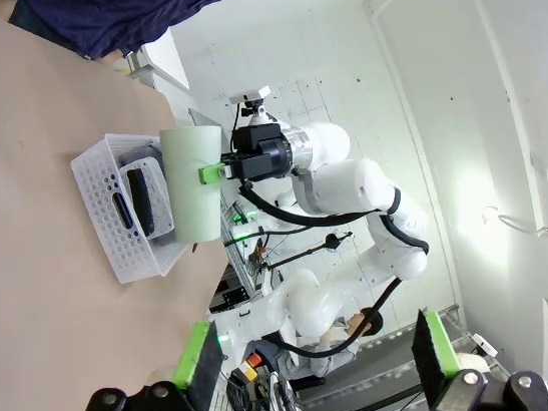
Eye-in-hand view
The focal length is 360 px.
> Depth of the basket at <110, 224> from the viewer? (in millimeters)
Approx. 478 millimeters.
> Estimate how far the point at <309, 159> lies from the basket at <110, 224> in the physical scene. (in millimeters)
Approx. 338 millimeters.
> What distance is the point at <309, 159> from the camera at? (in millimeters)
Approx. 617 millimeters.
> So how far away from us is the point at <518, 223> in this picture? (in millimeters)
Approx. 2129 millimeters.
> Is the point at <120, 92> or the point at <49, 34> the nearer one?
The point at <49, 34>.
> Quick one: depth of the point at <162, 307>? (in millimeters)
Approx. 604 millimeters.
> is the camera less than 2000 millimeters away from the point at <225, 100>
Yes or no?
No.
> From the camera, how far is the point at <280, 296>? (in millimeters)
Approx. 1029 millimeters.
